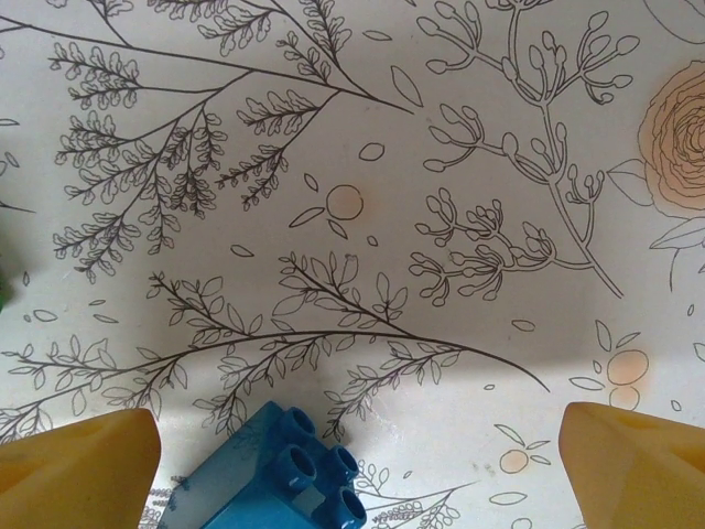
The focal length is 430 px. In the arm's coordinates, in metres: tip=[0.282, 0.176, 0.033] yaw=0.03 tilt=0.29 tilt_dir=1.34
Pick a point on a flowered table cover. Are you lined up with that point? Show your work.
Flowered table cover: pixel (463, 165)
Spot straight below the gripper: (353, 384)
Gap right in the image ≈ 0.028 m
Gap up in the image ≈ 0.057 m
Image right, in the arm's axes = (cos(yaw), sin(yaw)) = (cos(0.03), sin(0.03)) = (1.000, 0.030)
Image up, in the arm's axes = (-sin(yaw), cos(yaw)) = (-0.030, 1.000)
Move = gap right × image right + gap up × image up = 0.028 × (1.000, 0.030) + 0.057 × (-0.030, 1.000) = (0.026, 0.058) m
Target = tip + move = (0.282, 0.176) + (0.026, 0.058) = (0.308, 0.234) m
Length of the move = √(0.026² + 0.058²) = 0.064 m
Lined up (within 0.02 m)? 0.064 ≥ 0.02, so no
